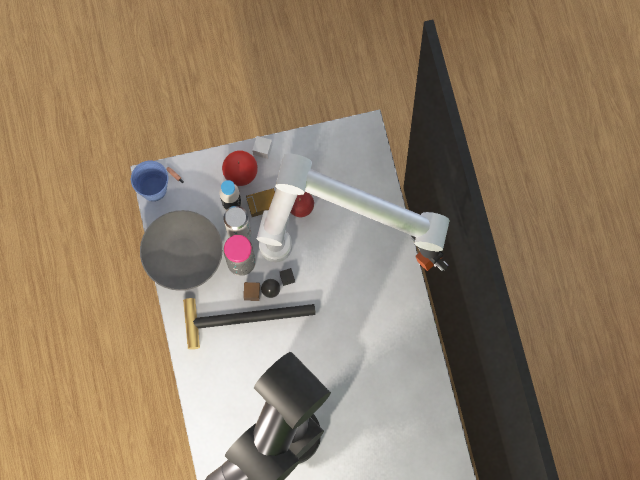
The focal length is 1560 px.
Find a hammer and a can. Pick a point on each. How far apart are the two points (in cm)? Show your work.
Hammer: pixel (235, 318), depth ≈ 341.7 cm
Can: pixel (237, 222), depth ≈ 336.0 cm
Offset across the image ≈ 21.0 cm
Depth offset = 341.7 - 336.0 = 5.7 cm
Distance = sqrt(offset across the image^2 + depth offset^2) = sqrt(21.0^2 + 5.7^2) = 21.8 cm
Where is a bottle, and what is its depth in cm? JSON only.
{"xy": [229, 195], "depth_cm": 340.0}
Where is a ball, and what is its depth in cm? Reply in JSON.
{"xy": [270, 288], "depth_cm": 341.6}
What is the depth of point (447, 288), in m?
3.785
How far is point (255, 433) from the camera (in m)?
2.930
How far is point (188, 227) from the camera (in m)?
3.484
